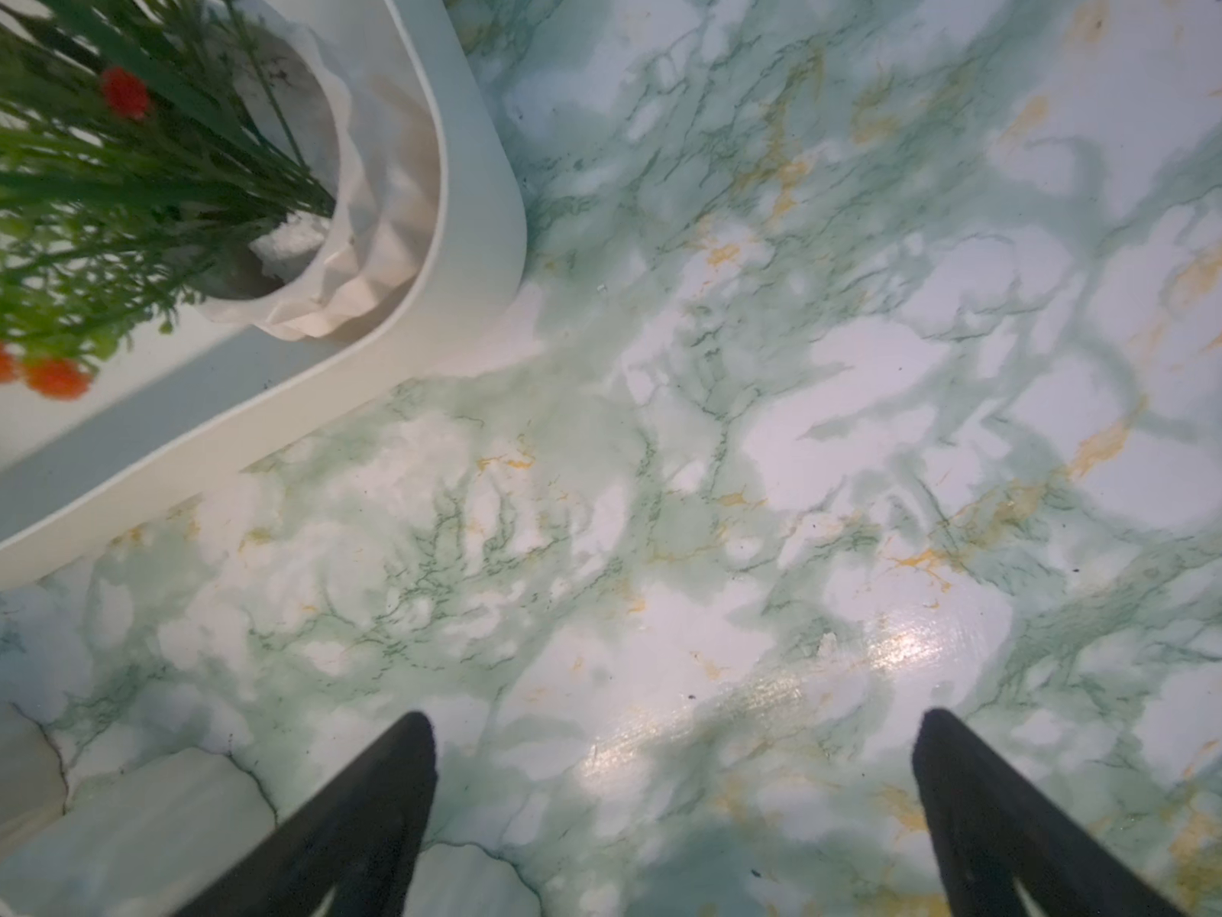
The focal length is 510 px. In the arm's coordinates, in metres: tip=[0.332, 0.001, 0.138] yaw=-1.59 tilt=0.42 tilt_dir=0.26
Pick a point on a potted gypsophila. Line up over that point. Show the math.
Potted gypsophila: at (106, 166)
Spot straight below the gripper: (695, 559)
Error right in the picture ≈ -0.115 m
Error up in the picture ≈ 0.104 m
Picture right, in the arm's axes = (cos(yaw), sin(yaw)) = (cos(-1.59), sin(-1.59)) = (-0.019, -1.000)
Picture up, in the arm's axes = (-sin(yaw), cos(yaw)) = (1.000, -0.019)
Move = error right × picture right + error up × picture up = -0.115 × (-0.019, -1.000) + 0.104 × (1.000, -0.019) = (0.106, 0.113) m
New position = tip + move = (0.332, 0.001) + (0.106, 0.113) = (0.438, 0.114) m
Length of the move = √(0.106² + 0.113²) = 0.155 m
Lined up already (within 0.02 m)? 0.155 ≥ 0.02, so no
